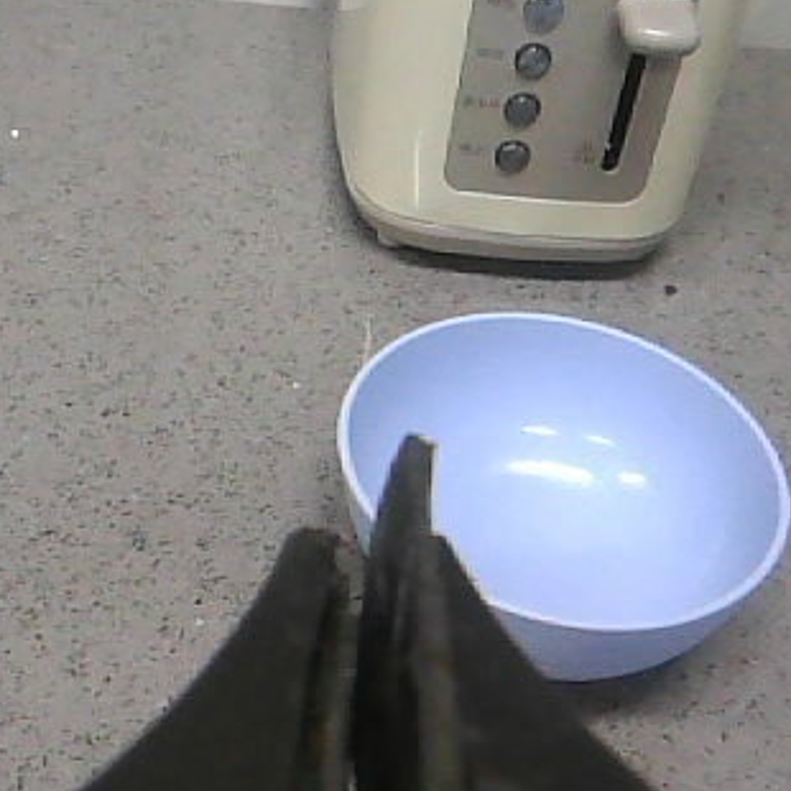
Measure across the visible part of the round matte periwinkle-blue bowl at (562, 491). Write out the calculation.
Real span ≈ 13.5 cm
Edge pixels: (382, 350), (742, 606)
Span in the image = sqrt((742 - 382)^2 + (606 - 350)^2) = 442 px
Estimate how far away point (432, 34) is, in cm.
47.1
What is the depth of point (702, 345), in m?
0.517
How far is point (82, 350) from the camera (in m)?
0.470
